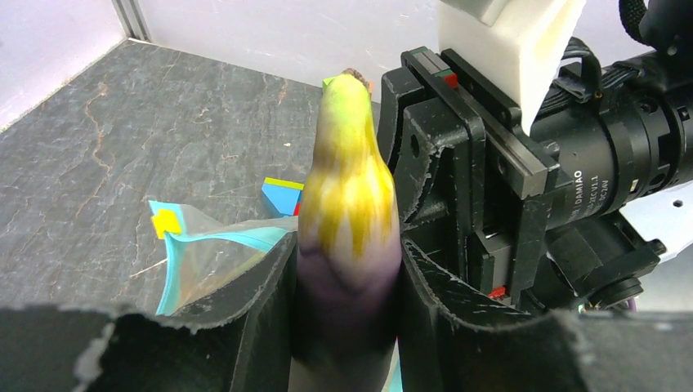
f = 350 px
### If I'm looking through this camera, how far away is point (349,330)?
10.3 centimeters.

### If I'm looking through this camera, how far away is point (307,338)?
10.7 centimeters.

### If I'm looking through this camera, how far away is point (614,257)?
30.4 centimeters.

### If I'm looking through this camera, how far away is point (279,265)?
10.4 centimeters.

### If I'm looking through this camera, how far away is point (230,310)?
7.2 centimeters.

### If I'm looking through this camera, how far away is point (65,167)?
46.3 centimeters.

